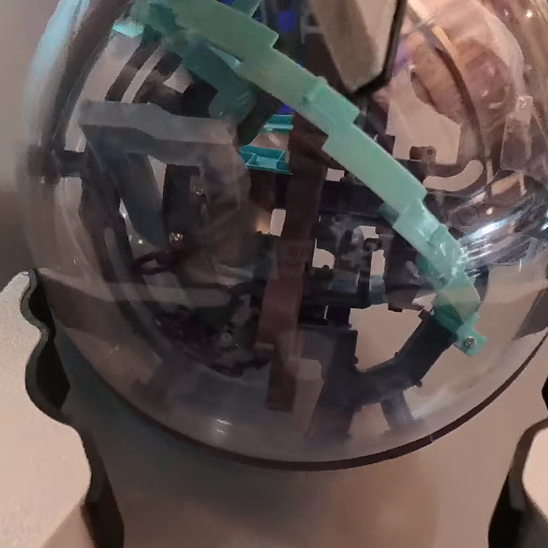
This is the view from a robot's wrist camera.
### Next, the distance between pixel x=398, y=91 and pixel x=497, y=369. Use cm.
6.4 centimeters

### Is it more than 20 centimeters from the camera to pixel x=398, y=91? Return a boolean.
false

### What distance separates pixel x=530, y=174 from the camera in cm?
9.7 centimeters

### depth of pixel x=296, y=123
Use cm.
8.9 centimeters

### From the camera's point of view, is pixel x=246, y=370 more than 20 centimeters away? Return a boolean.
false

